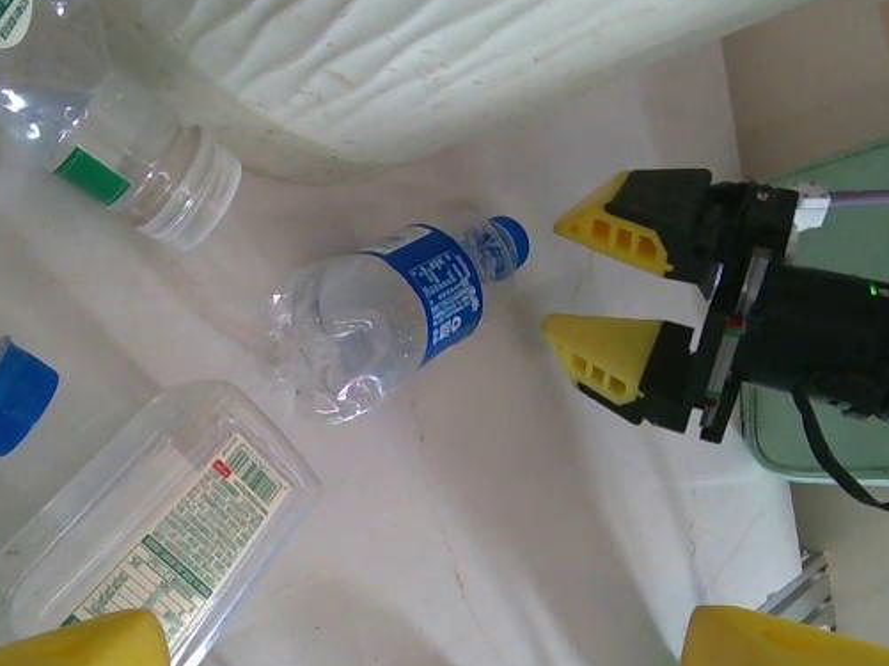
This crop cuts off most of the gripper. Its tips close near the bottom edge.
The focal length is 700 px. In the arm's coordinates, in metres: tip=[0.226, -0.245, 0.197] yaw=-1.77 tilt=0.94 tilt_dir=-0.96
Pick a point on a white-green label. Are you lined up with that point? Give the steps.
White-green label: at (176, 567)
Spot straight below the gripper: (103, 582)
Error right in the picture ≈ 0.019 m
Error up in the picture ≈ 0.003 m
Picture right, in the arm's axes = (cos(yaw), sin(yaw)) = (cos(-1.77), sin(-1.77)) = (-0.198, -0.980)
Picture up, in the arm's axes = (-sin(yaw), cos(yaw)) = (0.980, -0.198)
Move = error right × picture right + error up × picture up = 0.019 × (-0.198, -0.980) + 0.003 × (0.980, -0.198) = (-0.001, -0.019) m
Goal = tip + move = (0.226, -0.245) + (-0.001, -0.019) = (0.225, -0.264) m
Distance to move = √((-0.001)² + (-0.019)²) = 0.019 m
Lined up (within 0.02 m)? 0.019 < 0.02, so yes
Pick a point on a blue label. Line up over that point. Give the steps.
Blue label: at (430, 260)
Spot straight below the gripper: (103, 582)
Error right in the picture ≈ 0.118 m
Error up in the picture ≈ 0.116 m
Picture right, in the arm's axes = (cos(yaw), sin(yaw)) = (cos(-1.77), sin(-1.77)) = (-0.198, -0.980)
Picture up, in the arm's axes = (-sin(yaw), cos(yaw)) = (0.980, -0.198)
Move = error right × picture right + error up × picture up = 0.118 × (-0.198, -0.980) + 0.116 × (0.980, -0.198) = (0.090, -0.139) m
Goal = tip + move = (0.226, -0.245) + (0.090, -0.139) = (0.316, -0.384) m
Distance to move = √(0.090² + (-0.139)²) = 0.166 m
Already lined up (within 0.02 m)? 0.166 ≥ 0.02, so no
